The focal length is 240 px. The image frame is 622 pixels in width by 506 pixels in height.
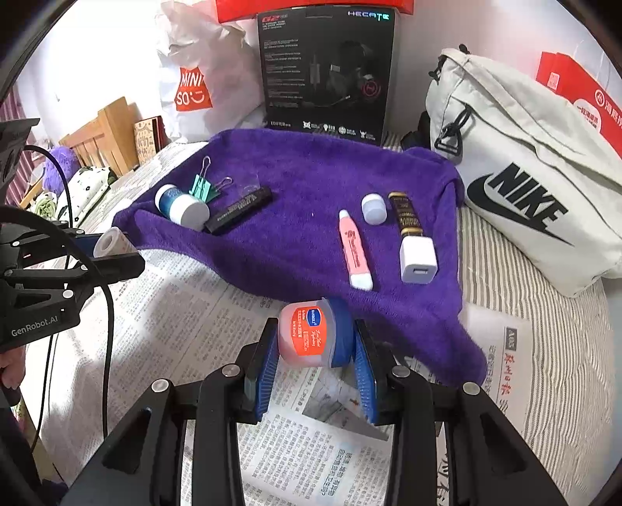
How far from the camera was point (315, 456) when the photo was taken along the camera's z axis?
0.115m

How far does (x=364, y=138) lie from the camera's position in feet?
1.124

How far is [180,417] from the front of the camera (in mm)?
62

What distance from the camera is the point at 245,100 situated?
1.091 feet

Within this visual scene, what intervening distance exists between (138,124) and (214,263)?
32.26 inches

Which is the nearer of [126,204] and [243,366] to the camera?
[243,366]

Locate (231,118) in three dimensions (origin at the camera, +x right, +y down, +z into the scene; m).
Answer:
(-0.149, -0.258, 0.348)

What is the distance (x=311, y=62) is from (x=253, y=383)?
15.41 inches

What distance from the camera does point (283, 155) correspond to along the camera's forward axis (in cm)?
30.4

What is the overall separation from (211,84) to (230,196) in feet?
0.682

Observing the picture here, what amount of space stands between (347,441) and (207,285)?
0.166 meters

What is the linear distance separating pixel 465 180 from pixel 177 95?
46.7cm

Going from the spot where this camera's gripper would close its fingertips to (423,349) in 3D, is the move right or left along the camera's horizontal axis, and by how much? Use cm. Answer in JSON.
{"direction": "right", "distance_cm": 7.2}

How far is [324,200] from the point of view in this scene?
0.250 metres

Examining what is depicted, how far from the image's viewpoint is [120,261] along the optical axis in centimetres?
11.9

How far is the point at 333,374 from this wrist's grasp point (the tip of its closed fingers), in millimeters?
46

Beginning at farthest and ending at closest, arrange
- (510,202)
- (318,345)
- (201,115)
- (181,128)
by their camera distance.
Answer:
1. (181,128)
2. (201,115)
3. (510,202)
4. (318,345)

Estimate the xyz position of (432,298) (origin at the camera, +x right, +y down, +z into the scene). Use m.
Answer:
(0.082, 0.024, 0.154)

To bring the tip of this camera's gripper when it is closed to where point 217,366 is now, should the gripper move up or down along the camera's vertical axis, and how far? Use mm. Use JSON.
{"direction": "down", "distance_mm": 38}

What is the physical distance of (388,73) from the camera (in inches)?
9.50

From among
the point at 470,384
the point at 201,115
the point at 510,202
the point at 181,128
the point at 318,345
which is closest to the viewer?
the point at 470,384

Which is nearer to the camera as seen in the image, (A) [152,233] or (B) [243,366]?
(B) [243,366]

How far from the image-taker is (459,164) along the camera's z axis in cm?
22.4

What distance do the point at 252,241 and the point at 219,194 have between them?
0.098 m

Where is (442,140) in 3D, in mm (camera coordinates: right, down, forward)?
(145, -143, 221)

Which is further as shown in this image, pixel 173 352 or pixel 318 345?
pixel 173 352

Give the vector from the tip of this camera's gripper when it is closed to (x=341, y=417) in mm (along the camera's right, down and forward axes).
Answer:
(15, 62, 3)
